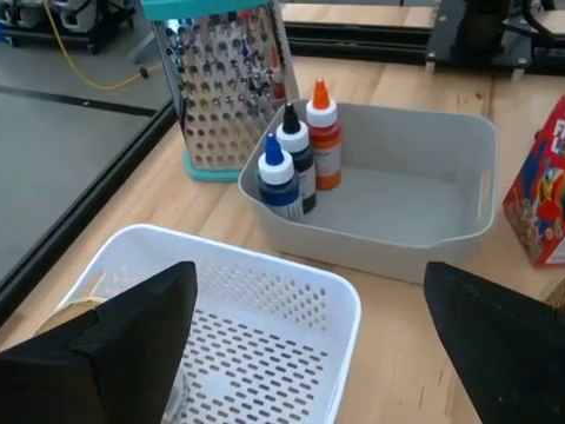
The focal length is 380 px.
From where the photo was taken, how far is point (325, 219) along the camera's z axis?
0.382 m

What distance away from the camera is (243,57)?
347mm

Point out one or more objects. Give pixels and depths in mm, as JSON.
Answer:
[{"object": "white perforated basket", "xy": [251, 318], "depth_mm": 319}, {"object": "grey bin", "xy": [416, 201], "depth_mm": 382}]

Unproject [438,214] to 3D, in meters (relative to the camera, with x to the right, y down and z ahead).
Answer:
(0.150, 0.003, 0.369)

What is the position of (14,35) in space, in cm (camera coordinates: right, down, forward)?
(-203.6, -133.7, 285.2)

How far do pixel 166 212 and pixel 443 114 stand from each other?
11.66 inches

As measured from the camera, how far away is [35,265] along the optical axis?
1.233ft

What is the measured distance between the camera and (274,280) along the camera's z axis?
279 mm

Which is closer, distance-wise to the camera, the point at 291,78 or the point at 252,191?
the point at 252,191

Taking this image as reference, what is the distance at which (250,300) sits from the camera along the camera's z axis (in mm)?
310

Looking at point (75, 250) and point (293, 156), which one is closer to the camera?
point (293, 156)

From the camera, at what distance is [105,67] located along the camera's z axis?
2533mm

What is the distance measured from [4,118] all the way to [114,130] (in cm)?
81.2

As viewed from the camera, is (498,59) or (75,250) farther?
(498,59)

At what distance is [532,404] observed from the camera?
6.8cm

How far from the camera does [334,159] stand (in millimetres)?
378

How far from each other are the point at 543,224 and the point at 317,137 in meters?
0.200
